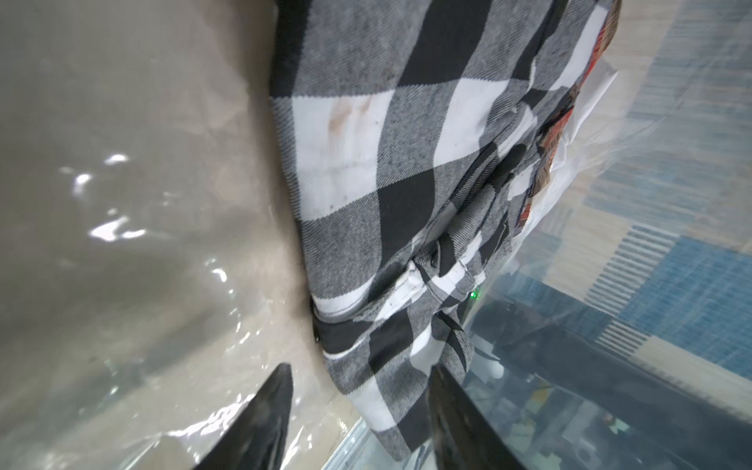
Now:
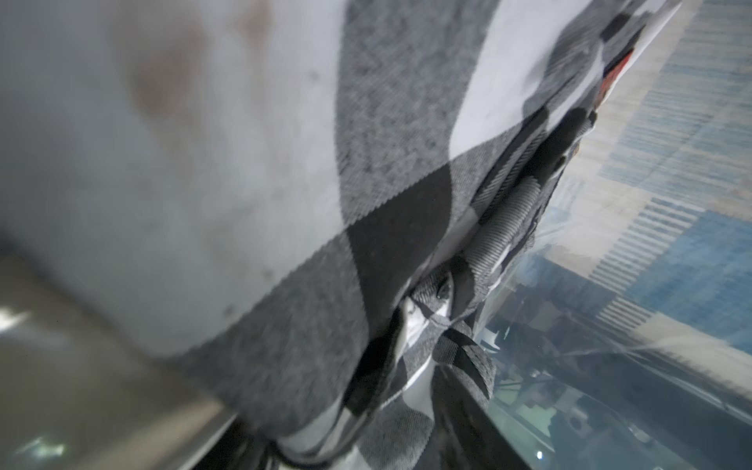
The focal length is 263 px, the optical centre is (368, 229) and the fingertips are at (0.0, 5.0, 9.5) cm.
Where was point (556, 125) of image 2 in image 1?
[506, 153]
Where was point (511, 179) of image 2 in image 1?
[477, 186]
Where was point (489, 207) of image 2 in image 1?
[464, 203]
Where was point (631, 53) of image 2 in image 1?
[572, 109]
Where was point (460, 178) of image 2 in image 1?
[440, 178]
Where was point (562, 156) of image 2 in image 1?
[510, 172]
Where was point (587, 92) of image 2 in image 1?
[526, 134]
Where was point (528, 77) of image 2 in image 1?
[478, 125]
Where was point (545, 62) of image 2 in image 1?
[486, 117]
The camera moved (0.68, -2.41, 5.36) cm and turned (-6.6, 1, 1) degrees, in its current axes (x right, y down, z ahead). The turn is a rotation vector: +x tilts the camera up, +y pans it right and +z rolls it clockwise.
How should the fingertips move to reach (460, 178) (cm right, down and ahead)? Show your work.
Same point in image 1: (440, 178)
Lens distortion: small, but non-square pixels can throw off triangulation
Estimated depth ≈ 7.8 cm
Right of the camera = (x - centre x) × depth / focal length = (460 - 368) × 7.8 / 263 = 2.7 cm
Down from the camera = (y - centre y) × depth / focal length = (178 - 229) × 7.8 / 263 = -1.5 cm
Offset = (right, down, depth) - fingertips = (2.7, -1.5, 7.8) - (0.0, 5.0, 9.5) = (2.7, -6.5, -1.7) cm
Is that point where the fingertips would close? no
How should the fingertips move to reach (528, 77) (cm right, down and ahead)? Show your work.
Same point in image 1: (478, 125)
Lens distortion: small
With the camera's turn undone = (478, 125) rotated by (6.6, -1, -1) degrees = (476, 87)
Shift in x = 476 - 528 = -52 px
Pixels from centre = 476 - 368 = 108 px
Depth = (focal length × move right - pixels from centre × move ahead) / shift = (263 × 0.68 - 108 × 5.36) / (-52) = (178.84 - 578.88) / (-52) = -400.04 / (-52) = 7.7 cm
Right of the camera ≈ 4.7 cm
Down from the camera ≈ -4.2 cm
Offset = (right, down, depth) - fingertips = (4.7, -4.2, 7.7) - (0.0, 5.0, 9.5) = (4.7, -9.2, -1.8) cm
Is that point where the fingertips would close? no
